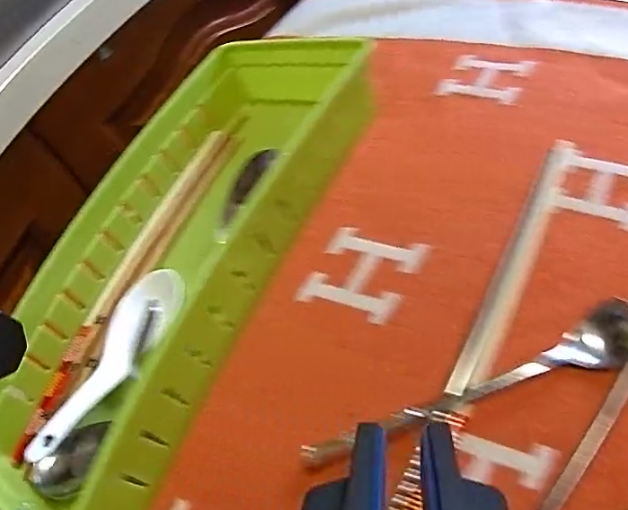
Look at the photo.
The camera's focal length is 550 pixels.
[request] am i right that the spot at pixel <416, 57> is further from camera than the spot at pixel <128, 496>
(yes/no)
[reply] Yes
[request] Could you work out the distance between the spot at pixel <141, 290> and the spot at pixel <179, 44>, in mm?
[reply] 327
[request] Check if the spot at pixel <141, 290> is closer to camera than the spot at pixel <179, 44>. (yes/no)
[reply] Yes
